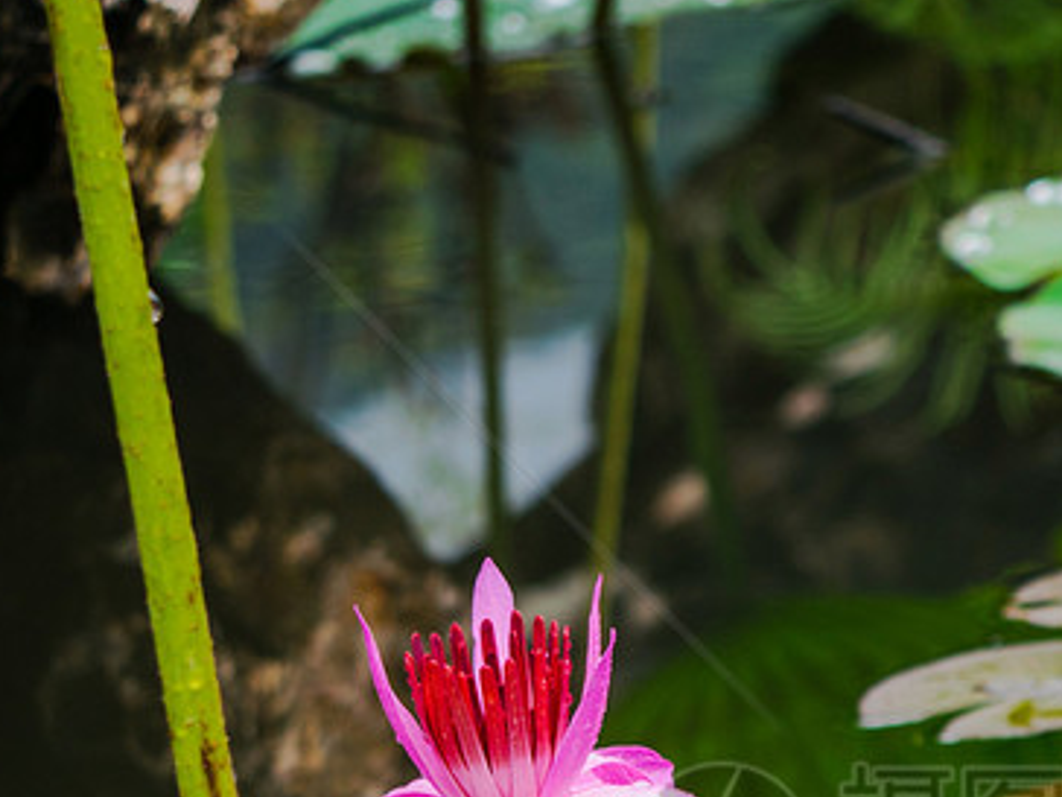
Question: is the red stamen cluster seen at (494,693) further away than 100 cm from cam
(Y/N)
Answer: N

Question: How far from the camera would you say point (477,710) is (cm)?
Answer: 83.2 cm

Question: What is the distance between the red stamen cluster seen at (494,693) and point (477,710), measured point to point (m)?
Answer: 0.012 m

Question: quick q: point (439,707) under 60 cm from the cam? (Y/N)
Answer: N

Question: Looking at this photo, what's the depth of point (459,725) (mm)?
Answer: 823 mm

